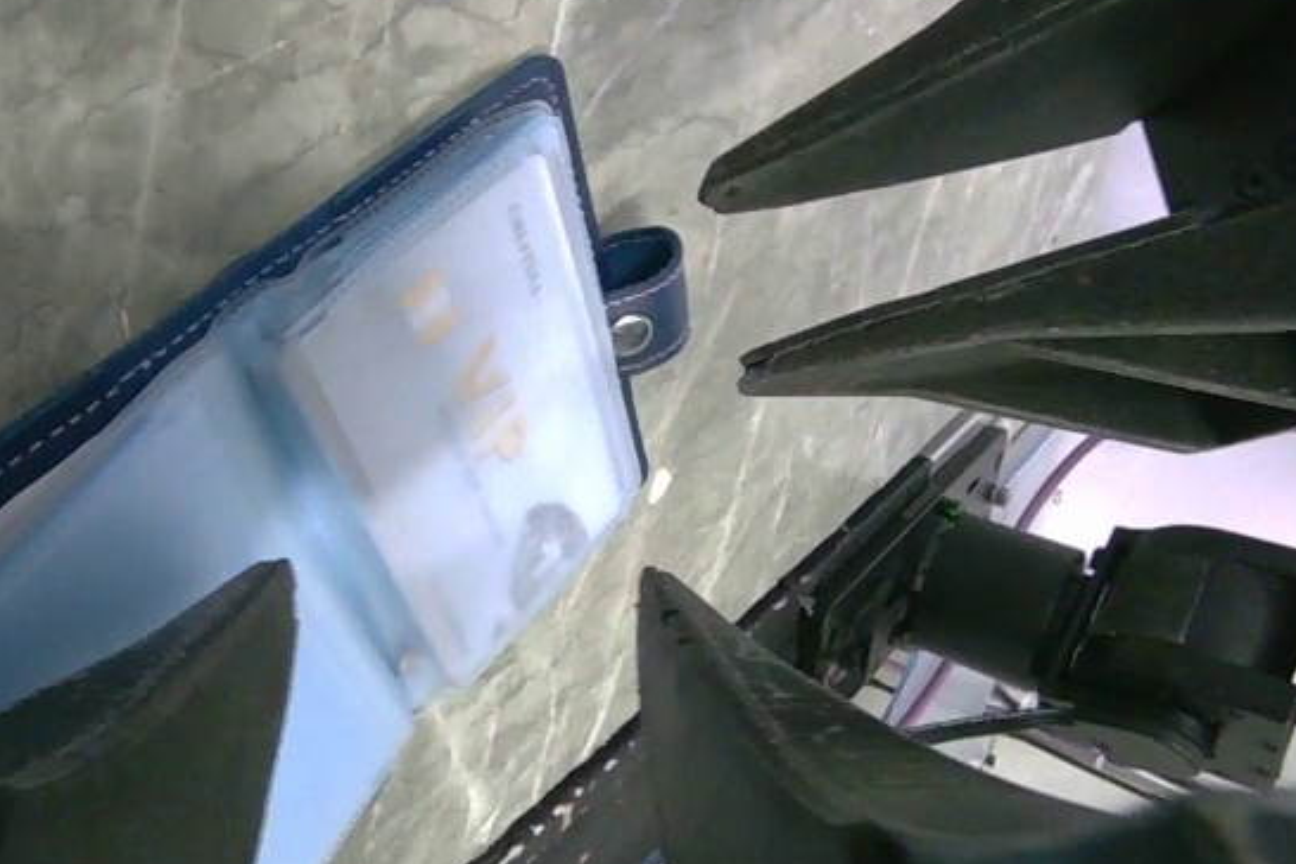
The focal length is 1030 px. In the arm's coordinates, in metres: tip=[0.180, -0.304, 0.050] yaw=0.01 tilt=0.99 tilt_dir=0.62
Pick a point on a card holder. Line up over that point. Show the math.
Card holder: at (274, 428)
Where the gripper would land: (337, 531)
Gap right in the picture ~ -0.010 m
Gap up in the picture ~ 0.020 m
Picture right, in the arm's axes = (cos(yaw), sin(yaw)) = (cos(0.01), sin(0.01)) = (1.000, 0.010)
Picture up, in the arm's axes = (-sin(yaw), cos(yaw)) = (-0.010, 1.000)
Move = gap right * picture right + gap up * picture up = -0.010 * (1.000, 0.010) + 0.020 * (-0.010, 1.000) = (-0.010, 0.020) m
Target = tip + move = (0.180, -0.304) + (-0.010, 0.020) = (0.170, -0.284) m
Length of the move = sqrt((-0.010)**2 + 0.020**2) = 0.022 m
Lined up before the move (within 0.02 m)? 0.022 >= 0.02, so no
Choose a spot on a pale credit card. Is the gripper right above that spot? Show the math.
Pale credit card: at (447, 361)
Where the gripper would land: (337, 531)
Gap right in the picture ~ 0.022 m
Gap up in the picture ~ 0.024 m
Picture right, in the arm's axes = (cos(yaw), sin(yaw)) = (cos(0.01), sin(0.01)) = (1.000, 0.010)
Picture up, in the arm's axes = (-sin(yaw), cos(yaw)) = (-0.010, 1.000)
Move = gap right * picture right + gap up * picture up = 0.022 * (1.000, 0.010) + 0.024 * (-0.010, 1.000) = (0.022, 0.024) m
Target = tip + move = (0.180, -0.304) + (0.022, 0.024) = (0.202, -0.280) m
Length of the move = sqrt(0.022**2 + 0.024**2) = 0.033 m
Lined up (within 0.02 m)? 0.033 >= 0.02, so no
